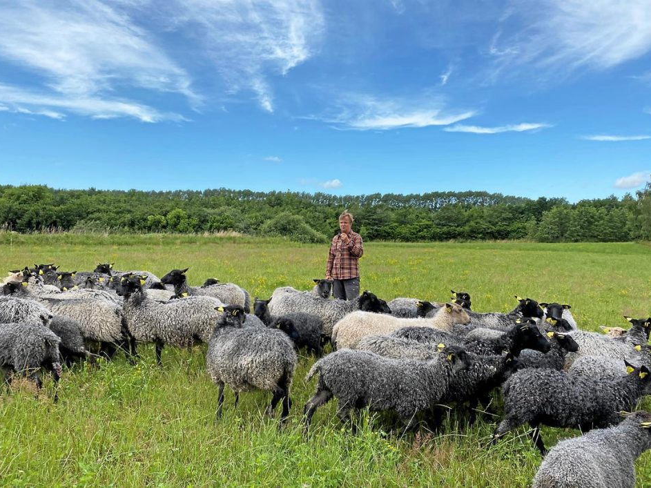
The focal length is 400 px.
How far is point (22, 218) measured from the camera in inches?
2787

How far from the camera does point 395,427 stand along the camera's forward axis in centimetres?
563

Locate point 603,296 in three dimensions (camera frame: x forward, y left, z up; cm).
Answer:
(1654, -1140, -216)

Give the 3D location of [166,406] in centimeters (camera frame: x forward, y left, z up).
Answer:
(547, 215, -220)

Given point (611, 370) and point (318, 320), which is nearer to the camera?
point (611, 370)

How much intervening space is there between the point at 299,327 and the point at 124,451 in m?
4.46

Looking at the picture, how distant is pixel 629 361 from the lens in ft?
22.1

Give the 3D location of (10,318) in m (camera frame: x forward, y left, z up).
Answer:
(7.36, 5.69, -1.35)

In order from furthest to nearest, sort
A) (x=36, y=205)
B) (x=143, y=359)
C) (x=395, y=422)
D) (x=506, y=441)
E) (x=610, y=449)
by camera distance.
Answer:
(x=36, y=205) > (x=143, y=359) > (x=395, y=422) > (x=506, y=441) > (x=610, y=449)

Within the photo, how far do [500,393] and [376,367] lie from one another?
111 inches

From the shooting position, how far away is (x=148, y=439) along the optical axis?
452 cm

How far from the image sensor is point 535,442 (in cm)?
471

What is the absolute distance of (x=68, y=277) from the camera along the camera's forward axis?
1213cm

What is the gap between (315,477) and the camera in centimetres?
383

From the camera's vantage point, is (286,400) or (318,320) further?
(318,320)

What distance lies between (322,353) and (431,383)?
369 centimetres

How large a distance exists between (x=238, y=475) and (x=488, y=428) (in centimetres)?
340

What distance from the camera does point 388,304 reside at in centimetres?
1085

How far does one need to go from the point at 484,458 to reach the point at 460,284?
14.4 meters

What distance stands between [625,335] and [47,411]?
32.0ft

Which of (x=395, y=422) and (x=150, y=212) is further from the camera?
(x=150, y=212)

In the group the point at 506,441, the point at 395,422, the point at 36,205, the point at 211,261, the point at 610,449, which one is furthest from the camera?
the point at 36,205

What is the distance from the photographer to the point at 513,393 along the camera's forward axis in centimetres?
497
